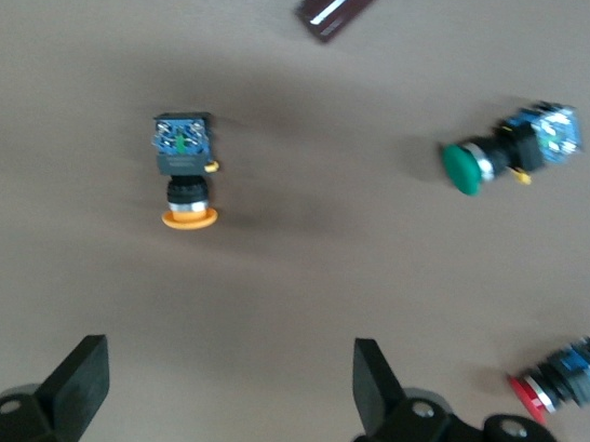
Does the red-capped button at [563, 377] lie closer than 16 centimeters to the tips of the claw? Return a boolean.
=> False
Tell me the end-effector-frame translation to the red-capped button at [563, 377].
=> Right by 26.5 centimeters / down by 11.4 centimeters / forward by 16.8 centimeters
